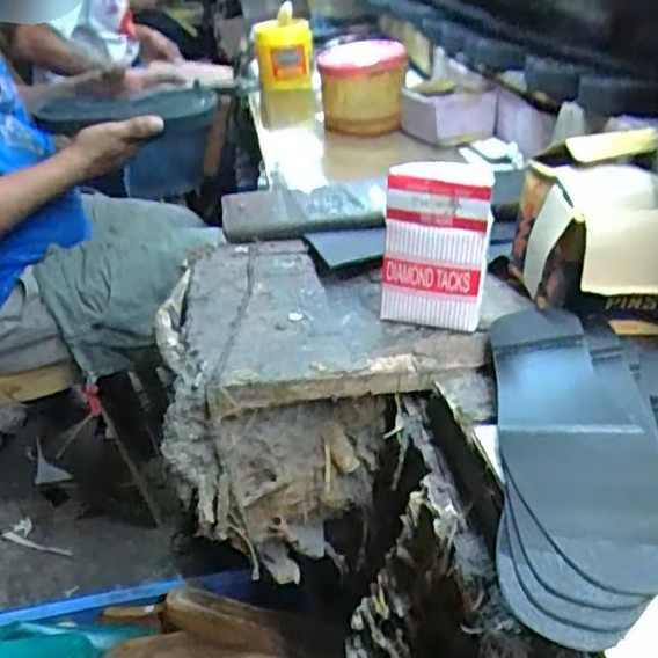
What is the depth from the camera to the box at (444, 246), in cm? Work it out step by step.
Opposite edges: (441, 161), (433, 327)
Actual size across the line of sight ≈ 12.0 cm
Size in pixels = √((441 − 433)² + (327 − 161)²) = 166 px
Focal length ≈ 680 px
Distance = focal length × actual size / size in pixels = 680 × 12.0 / 166 = 49.2 cm
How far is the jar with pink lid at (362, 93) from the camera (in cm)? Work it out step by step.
Opposite edges: (362, 40), (362, 136)
Actual size across the line of sight ≈ 13.3 cm
Size in pixels = 136 − 40 = 96 px
Distance = focal length × actual size / size in pixels = 680 × 13.3 / 96 = 94.2 cm
